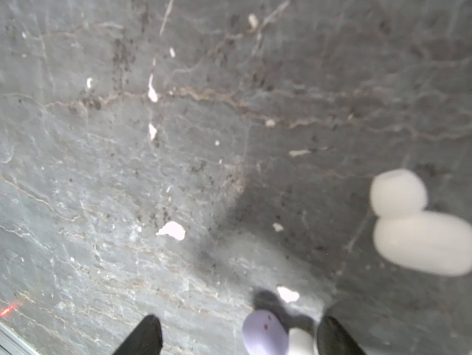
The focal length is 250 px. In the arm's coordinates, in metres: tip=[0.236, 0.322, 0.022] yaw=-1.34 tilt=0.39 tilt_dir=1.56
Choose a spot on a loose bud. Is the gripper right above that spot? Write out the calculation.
Loose bud: at (264, 342)
Going straight down, the gripper lands at: (242, 318)
Gap right in the image ~ 0.011 m
Gap up in the image ~ -0.003 m
Image right, in the arm's axes = (cos(yaw), sin(yaw)) = (cos(-1.34), sin(-1.34)) = (0.229, -0.973)
Image up, in the arm's axes = (-sin(yaw), cos(yaw)) = (0.973, 0.229)
Move = gap right * image right + gap up * image up = 0.011 * (0.229, -0.973) + (-0.003) * (0.973, 0.229) = (0.000, -0.011) m
Target = tip + move = (0.236, 0.322) + (0.000, -0.011) = (0.236, 0.311) m
Length of the move = sqrt(0.000**2 + (-0.011)**2) = 0.011 m
Lined up (within 0.02 m)? 0.011 < 0.02, so yes
